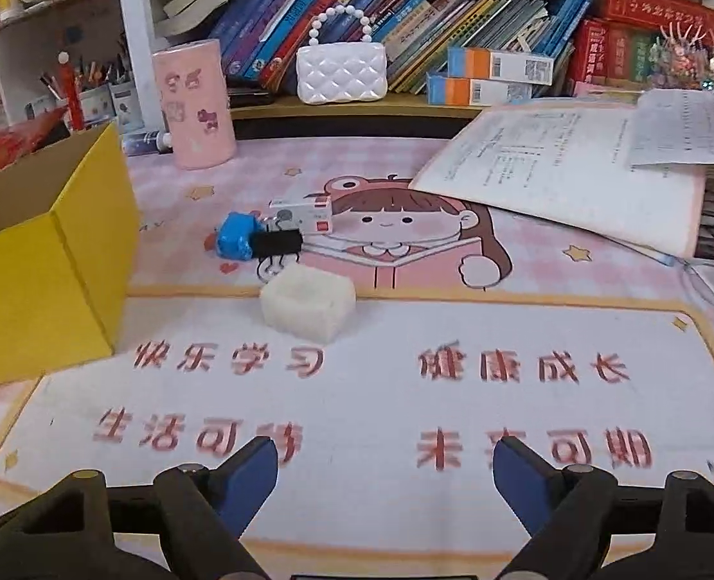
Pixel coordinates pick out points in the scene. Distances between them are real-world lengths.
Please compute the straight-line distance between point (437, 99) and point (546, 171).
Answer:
Looks like 0.256 m.
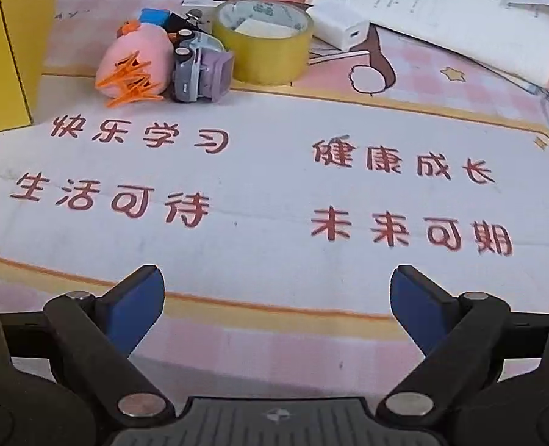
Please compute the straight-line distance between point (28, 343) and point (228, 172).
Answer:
Looks like 0.228 m.
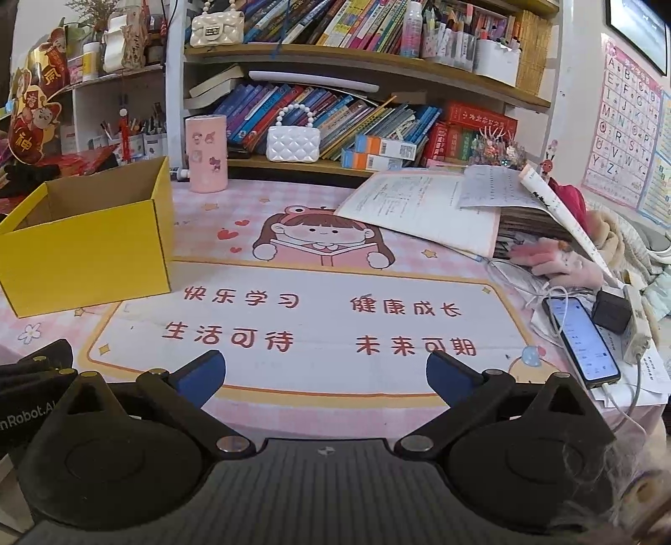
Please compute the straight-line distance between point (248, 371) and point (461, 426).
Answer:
Looks like 0.242 m.
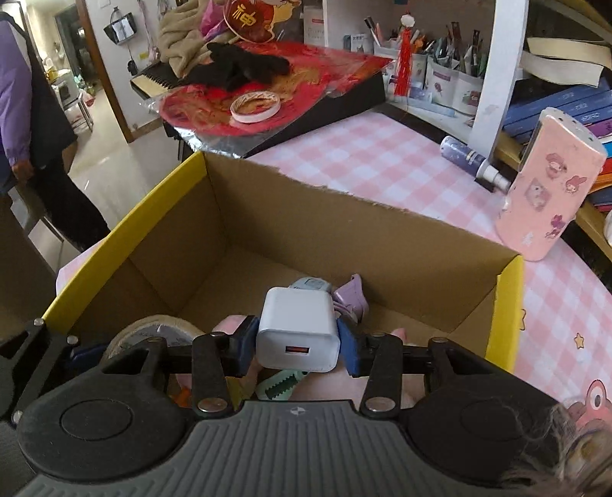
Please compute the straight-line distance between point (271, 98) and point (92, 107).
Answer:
Looks like 4.208 m.
